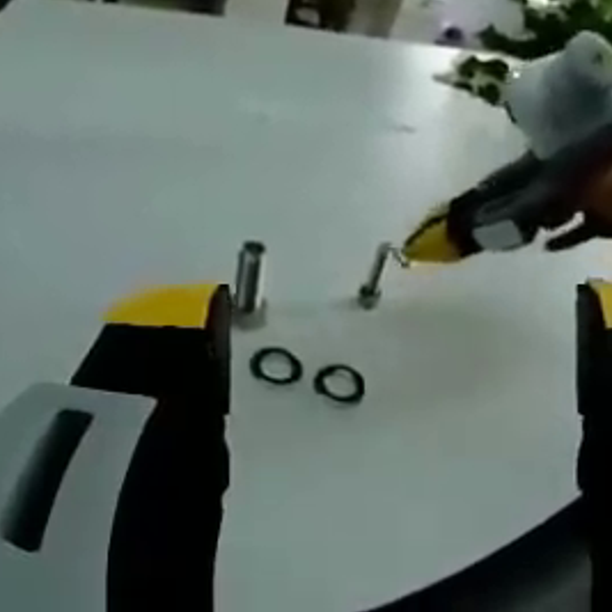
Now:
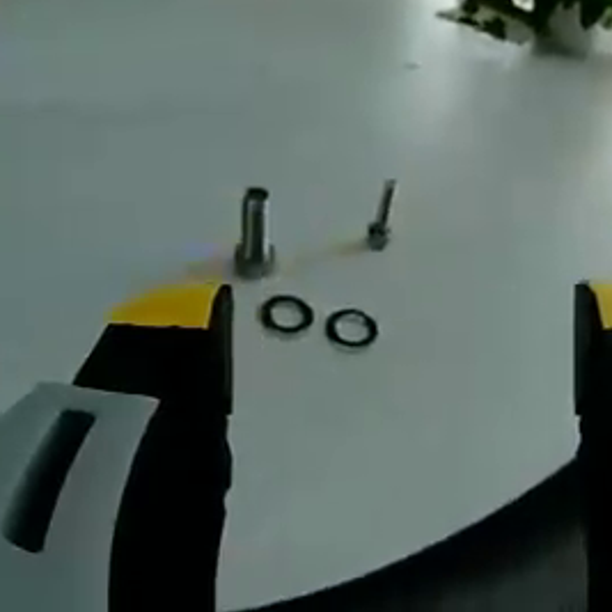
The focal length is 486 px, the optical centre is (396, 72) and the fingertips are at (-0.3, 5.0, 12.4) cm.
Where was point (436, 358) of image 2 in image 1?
[424, 417]
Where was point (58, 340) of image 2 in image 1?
[40, 366]
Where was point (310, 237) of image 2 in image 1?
[302, 292]
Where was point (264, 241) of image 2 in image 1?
[257, 294]
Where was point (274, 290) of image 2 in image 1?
[265, 342]
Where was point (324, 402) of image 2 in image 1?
[313, 455]
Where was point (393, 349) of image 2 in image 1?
[382, 407]
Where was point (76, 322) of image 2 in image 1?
[56, 351]
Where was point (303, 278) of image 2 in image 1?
[294, 332]
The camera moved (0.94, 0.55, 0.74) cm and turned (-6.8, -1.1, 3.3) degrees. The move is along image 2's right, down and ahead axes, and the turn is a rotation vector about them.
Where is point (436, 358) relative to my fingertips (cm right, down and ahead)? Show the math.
Same point in image 1: (424, 417)
Lens distortion: too large to triangulate
Depth by eye ≈ 27.9 cm
Right of the camera ≈ 2.6 cm
Down from the camera ≈ 18.8 cm
Offset = (right, down, depth) − fingertips = (2.6, 18.8, 27.9) − (-0.3, 5.0, 12.4) = (2.9, 13.8, 15.5) cm
Between the fingers? no
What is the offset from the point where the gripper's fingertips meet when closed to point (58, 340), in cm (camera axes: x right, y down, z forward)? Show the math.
Same point in image 1: (40, 366)
Lens distortion: too large to triangulate
Depth by eye ≈ 21.0 cm
Right of the camera ≈ -20.9 cm
Down from the camera ≈ 16.5 cm
Offset = (right, down, depth) − fingertips = (-20.9, 16.5, 21.0) − (-0.3, 5.0, 12.4) = (-20.6, 11.5, 8.6) cm
Between the fingers? no
